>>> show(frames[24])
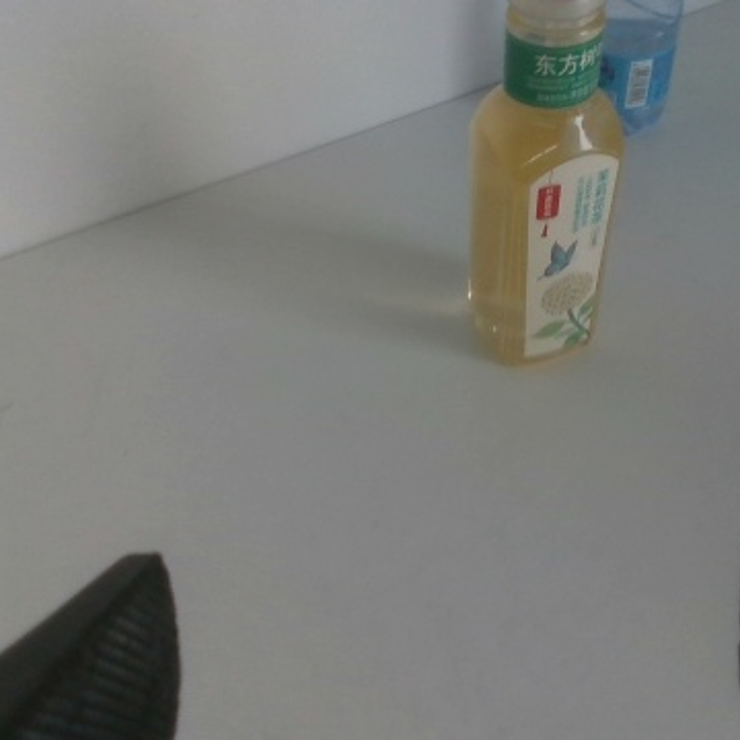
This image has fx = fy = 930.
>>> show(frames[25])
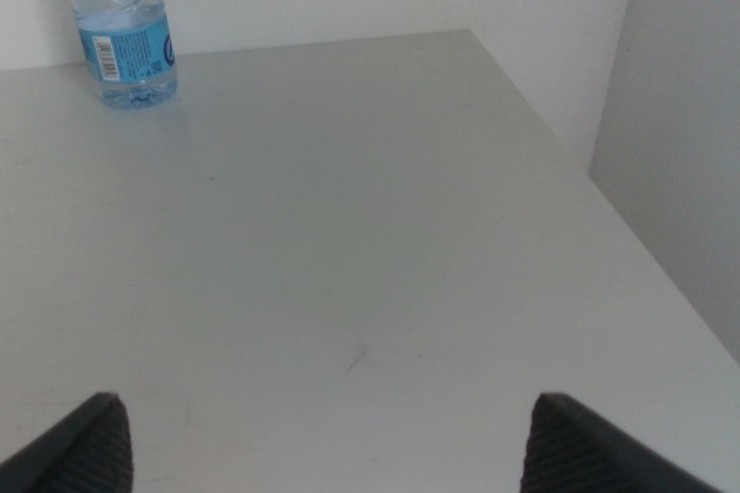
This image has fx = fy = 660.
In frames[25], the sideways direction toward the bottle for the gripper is left.
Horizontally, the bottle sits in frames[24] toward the right.
